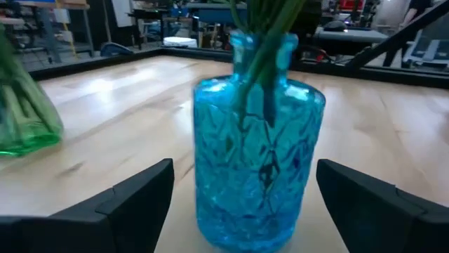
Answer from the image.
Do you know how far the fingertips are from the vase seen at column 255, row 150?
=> I'd put it at 0.016 metres.
